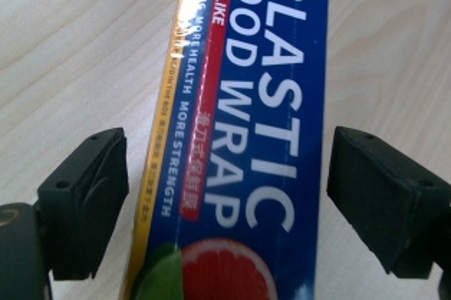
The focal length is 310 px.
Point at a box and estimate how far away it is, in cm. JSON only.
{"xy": [224, 236], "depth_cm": 7.4}
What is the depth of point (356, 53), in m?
0.162
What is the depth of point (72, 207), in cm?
6.4
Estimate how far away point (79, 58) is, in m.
0.142
